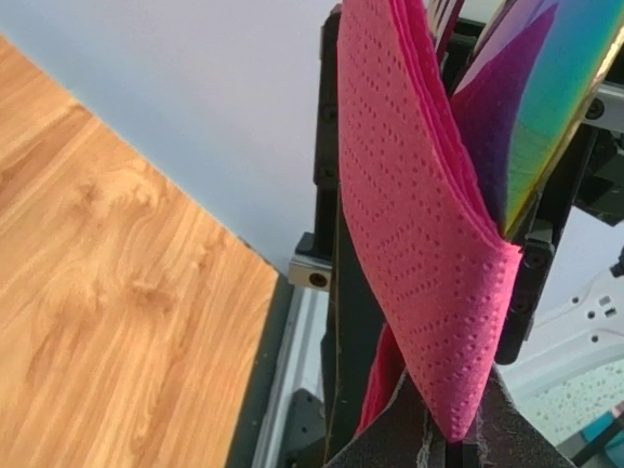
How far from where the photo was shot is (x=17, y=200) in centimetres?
60.3

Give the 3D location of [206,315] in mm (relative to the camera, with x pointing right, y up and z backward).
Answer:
(-94, -76, -680)

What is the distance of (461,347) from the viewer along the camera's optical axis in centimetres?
9.4

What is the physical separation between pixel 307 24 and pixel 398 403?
0.635 metres

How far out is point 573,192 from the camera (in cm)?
20.1

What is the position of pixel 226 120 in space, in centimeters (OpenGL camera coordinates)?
(-8.3, 11.6, -76.4)

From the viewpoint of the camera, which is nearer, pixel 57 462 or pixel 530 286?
pixel 530 286

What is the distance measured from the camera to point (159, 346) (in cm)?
61.7

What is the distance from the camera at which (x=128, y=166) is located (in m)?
0.727

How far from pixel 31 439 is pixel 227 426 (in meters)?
0.170

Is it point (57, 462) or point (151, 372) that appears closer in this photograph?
point (57, 462)

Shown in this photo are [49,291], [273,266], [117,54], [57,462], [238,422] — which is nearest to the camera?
[57,462]

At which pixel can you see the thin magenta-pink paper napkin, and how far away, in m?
(424, 204), 0.095 m

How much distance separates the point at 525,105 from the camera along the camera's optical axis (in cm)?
9.1

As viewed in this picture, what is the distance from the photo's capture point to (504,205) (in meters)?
0.091

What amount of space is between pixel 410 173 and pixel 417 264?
1.3 centimetres

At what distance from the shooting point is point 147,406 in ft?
1.869

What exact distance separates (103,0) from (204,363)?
347 millimetres
